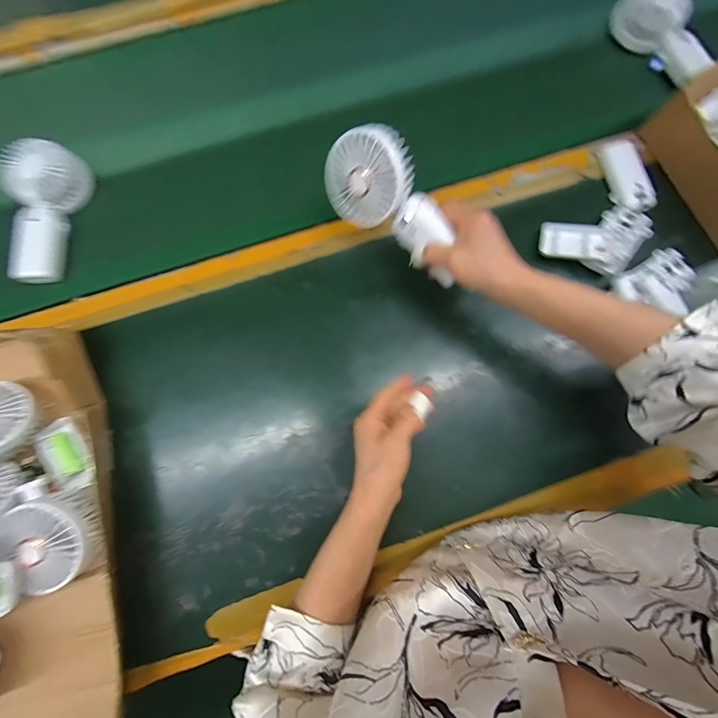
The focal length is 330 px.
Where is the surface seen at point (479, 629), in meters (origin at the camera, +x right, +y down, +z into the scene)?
(0.084, 0.189, 0.232)

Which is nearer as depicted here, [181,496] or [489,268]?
[489,268]

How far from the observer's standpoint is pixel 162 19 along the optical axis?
1.770 feet

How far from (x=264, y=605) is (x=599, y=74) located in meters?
0.958

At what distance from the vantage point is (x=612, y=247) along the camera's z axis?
41.2 centimetres

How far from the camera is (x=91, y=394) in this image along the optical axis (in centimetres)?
37.5

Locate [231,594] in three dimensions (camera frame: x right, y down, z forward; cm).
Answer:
(-13.5, 24.8, 35.1)

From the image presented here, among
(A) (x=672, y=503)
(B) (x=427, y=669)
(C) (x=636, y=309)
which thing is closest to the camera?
(B) (x=427, y=669)

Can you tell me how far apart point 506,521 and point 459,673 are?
0.512 feet

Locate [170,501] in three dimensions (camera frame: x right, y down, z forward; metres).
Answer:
(-0.217, 0.163, 0.382)

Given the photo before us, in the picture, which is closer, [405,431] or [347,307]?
[405,431]

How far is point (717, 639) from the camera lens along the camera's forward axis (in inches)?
6.64

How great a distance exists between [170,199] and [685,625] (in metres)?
0.766

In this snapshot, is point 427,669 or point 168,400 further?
point 168,400

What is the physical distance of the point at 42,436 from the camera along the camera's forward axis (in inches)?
14.77

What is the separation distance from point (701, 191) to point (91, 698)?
90.8 cm

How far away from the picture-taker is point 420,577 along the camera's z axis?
0.892 ft

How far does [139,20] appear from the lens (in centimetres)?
53.9

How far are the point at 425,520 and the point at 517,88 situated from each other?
2.819ft

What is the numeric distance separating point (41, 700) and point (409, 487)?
0.430 meters

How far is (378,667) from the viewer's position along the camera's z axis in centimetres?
21.6

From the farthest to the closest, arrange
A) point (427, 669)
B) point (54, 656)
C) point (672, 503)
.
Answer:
point (672, 503)
point (54, 656)
point (427, 669)

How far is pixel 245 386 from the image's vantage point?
0.388 metres
